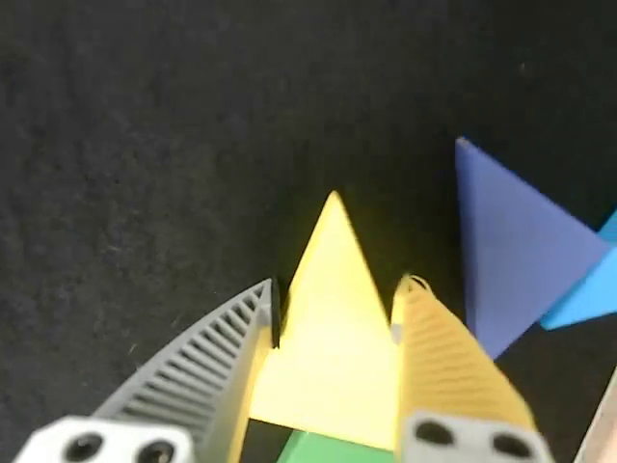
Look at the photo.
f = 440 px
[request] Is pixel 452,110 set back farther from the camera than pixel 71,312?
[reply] no
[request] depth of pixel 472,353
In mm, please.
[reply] 96 mm
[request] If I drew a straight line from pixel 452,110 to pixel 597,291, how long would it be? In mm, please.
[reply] 59 mm
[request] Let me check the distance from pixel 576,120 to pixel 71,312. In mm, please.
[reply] 132 mm
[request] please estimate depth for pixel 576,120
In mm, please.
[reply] 98 mm
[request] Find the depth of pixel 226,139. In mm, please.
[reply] 99 mm
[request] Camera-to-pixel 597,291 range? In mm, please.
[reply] 109 mm
